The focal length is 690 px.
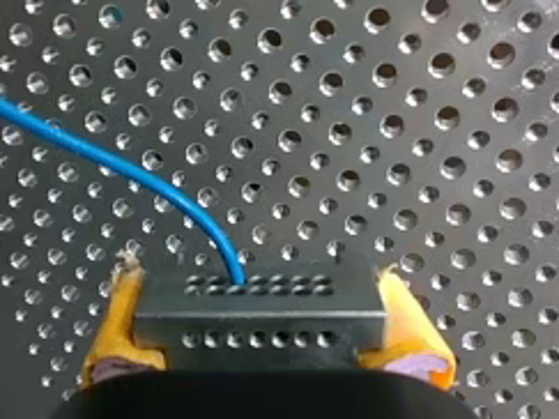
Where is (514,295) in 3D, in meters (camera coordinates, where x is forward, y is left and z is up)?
(0.293, -0.097, -0.036)

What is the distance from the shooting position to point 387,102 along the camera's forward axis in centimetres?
26.3

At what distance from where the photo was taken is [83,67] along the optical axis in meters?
0.281

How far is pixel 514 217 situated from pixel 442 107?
5.4cm

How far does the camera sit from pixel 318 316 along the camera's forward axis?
0.112 metres

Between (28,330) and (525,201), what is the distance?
23.9 cm

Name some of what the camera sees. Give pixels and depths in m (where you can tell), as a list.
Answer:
- connector [258, 314]: 0.112 m
- blue cable [24, 118]

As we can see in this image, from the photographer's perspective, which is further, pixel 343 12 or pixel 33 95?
pixel 33 95

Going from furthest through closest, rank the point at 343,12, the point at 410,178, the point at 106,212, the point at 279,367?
the point at 106,212 > the point at 410,178 > the point at 343,12 > the point at 279,367

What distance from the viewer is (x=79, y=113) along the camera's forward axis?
28.6 centimetres

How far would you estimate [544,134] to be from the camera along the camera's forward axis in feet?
0.853

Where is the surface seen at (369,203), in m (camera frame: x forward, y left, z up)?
(0.282, -0.036, 0.002)

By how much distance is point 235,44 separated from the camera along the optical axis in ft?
0.863

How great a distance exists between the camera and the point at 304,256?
29.8 centimetres

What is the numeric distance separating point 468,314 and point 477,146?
0.245ft

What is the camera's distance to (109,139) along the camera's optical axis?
289 millimetres

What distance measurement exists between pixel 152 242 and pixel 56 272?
54mm

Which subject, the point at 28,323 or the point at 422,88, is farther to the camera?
the point at 28,323
